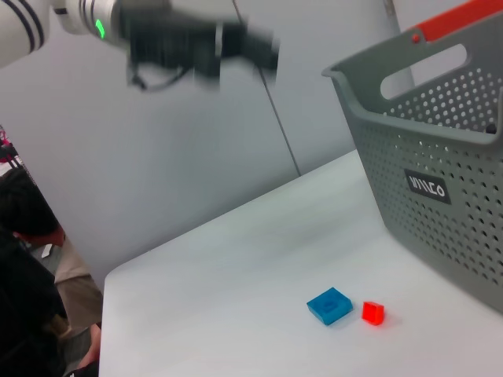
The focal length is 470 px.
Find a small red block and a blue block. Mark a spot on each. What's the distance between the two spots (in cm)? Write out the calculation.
Small red block: at (372, 313), depth ≈ 41.9 cm
Blue block: at (331, 305), depth ≈ 45.1 cm
Difference across the image ≈ 3.1 cm
Depth difference = 45.1 - 41.9 = 3.2 cm
Straight-line distance = √(difference across the image² + depth difference²) = √(3.1² + 3.2²) = 4.5 cm
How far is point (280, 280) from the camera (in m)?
0.549
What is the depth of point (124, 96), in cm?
74.4
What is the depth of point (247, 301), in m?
0.534
